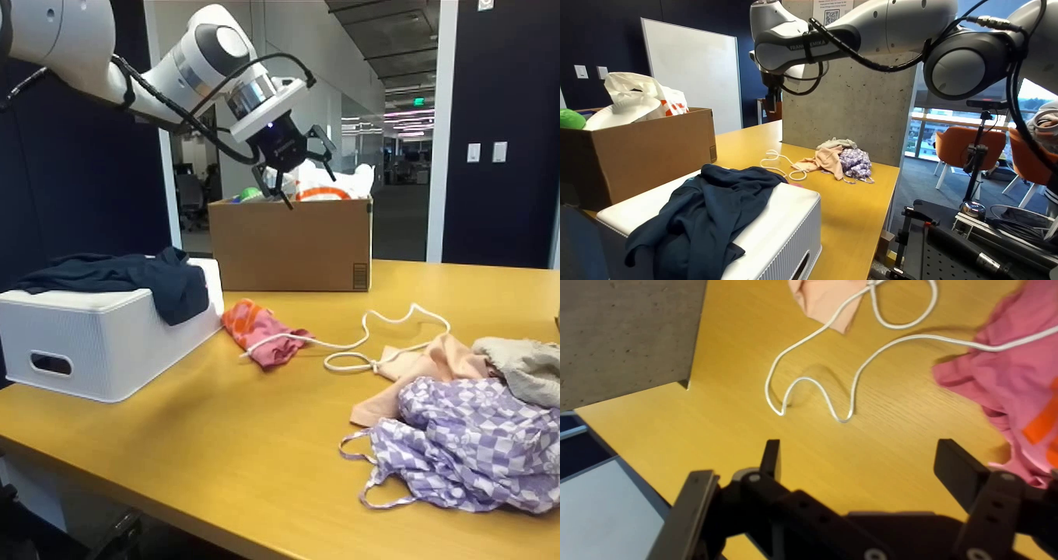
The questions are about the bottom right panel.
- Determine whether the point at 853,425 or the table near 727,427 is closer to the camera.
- the point at 853,425
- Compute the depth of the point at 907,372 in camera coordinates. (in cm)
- approx. 43.2 cm
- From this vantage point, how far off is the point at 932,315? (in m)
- approx. 0.389 m
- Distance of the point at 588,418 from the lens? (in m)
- approx. 1.058 m
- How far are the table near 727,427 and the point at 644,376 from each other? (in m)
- approx. 0.203 m
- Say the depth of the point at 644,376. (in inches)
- approx. 22.8 in
